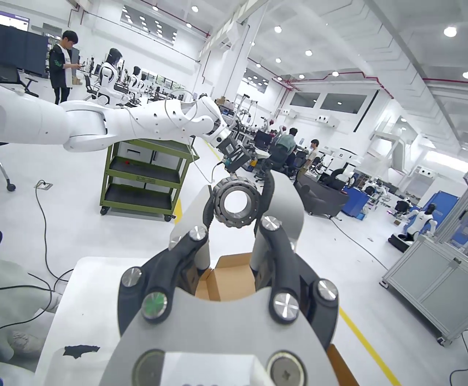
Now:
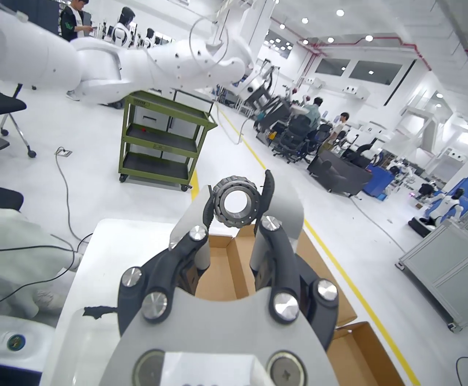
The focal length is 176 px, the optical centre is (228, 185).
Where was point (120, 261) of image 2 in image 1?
[99, 299]
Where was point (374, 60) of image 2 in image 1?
[341, 92]
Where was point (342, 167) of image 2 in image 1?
[320, 191]
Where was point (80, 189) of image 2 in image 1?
[59, 224]
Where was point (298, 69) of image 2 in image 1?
[274, 102]
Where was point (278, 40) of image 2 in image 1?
[255, 77]
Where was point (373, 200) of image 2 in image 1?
[352, 220]
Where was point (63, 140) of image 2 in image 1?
[44, 172]
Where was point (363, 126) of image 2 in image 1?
[334, 152]
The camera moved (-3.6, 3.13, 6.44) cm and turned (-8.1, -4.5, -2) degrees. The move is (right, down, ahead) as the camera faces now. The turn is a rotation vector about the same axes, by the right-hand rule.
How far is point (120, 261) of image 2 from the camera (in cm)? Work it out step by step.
In image 1: (99, 299)
Lens distortion: too large to triangulate
Depth ≈ 50.6 cm
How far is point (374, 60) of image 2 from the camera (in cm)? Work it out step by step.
In image 1: (341, 92)
Lens distortion: too large to triangulate
Depth ≈ 492.4 cm
